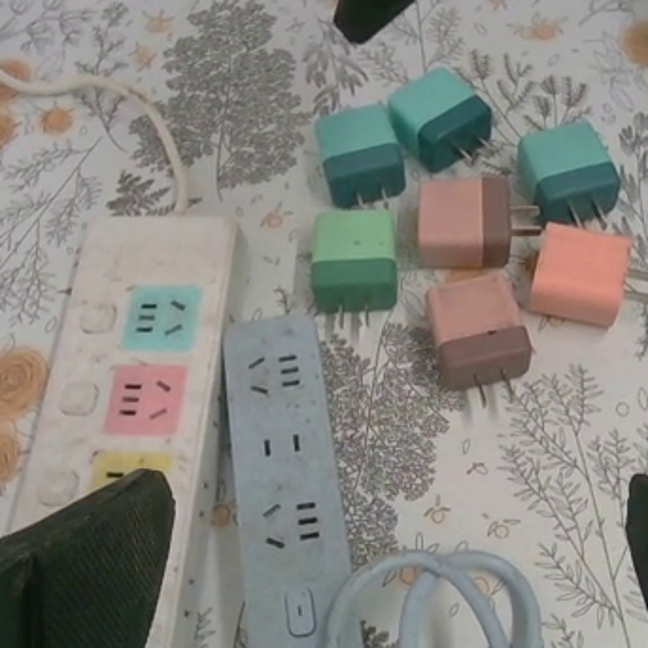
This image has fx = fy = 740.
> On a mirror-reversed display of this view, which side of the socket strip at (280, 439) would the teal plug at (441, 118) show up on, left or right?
left
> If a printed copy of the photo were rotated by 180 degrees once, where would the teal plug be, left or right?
left
